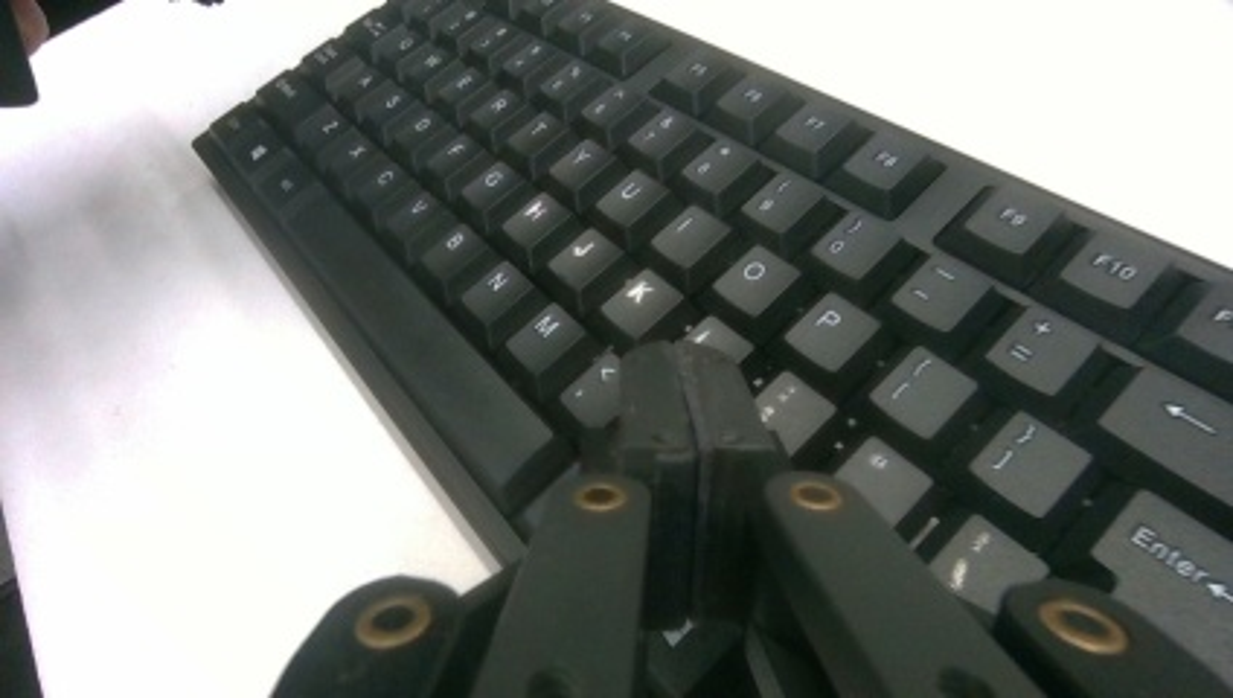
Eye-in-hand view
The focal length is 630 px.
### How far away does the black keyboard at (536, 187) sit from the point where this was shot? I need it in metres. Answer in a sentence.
Looking through the camera, the black keyboard at (536, 187) is about 0.16 m away.

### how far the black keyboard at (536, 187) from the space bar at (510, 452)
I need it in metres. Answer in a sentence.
The vector from the black keyboard at (536, 187) to the space bar at (510, 452) has a length of 0.07 m.

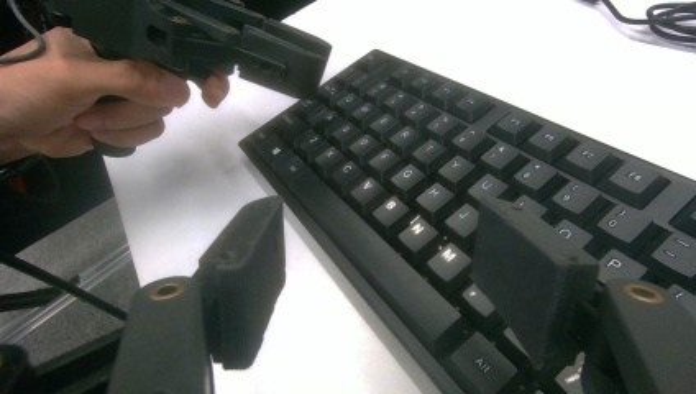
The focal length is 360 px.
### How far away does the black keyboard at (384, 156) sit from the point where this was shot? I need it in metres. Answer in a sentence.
Looking through the camera, the black keyboard at (384, 156) is about 0.19 m away.

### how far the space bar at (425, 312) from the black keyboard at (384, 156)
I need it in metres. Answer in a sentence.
The vector from the space bar at (425, 312) to the black keyboard at (384, 156) has a length of 0.09 m.

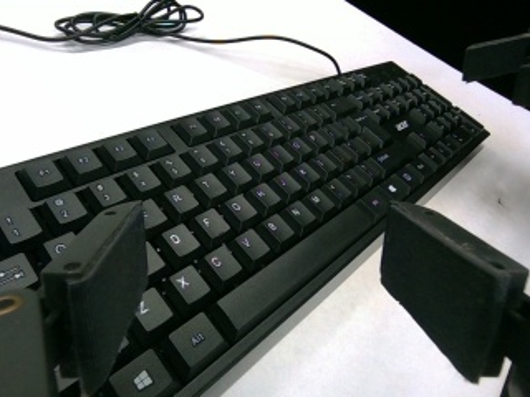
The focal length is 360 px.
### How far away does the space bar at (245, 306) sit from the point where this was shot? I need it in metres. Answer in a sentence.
Looking through the camera, the space bar at (245, 306) is about 0.15 m away.

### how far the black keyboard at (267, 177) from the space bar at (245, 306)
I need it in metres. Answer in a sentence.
The vector from the black keyboard at (267, 177) to the space bar at (245, 306) has a length of 0.08 m.

